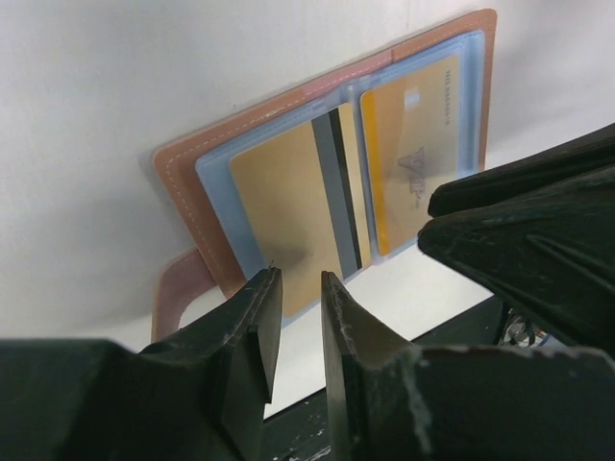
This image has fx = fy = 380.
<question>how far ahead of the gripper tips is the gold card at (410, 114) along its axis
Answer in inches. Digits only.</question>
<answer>2.4</answer>
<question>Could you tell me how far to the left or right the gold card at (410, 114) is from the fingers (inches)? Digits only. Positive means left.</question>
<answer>-1.8</answer>
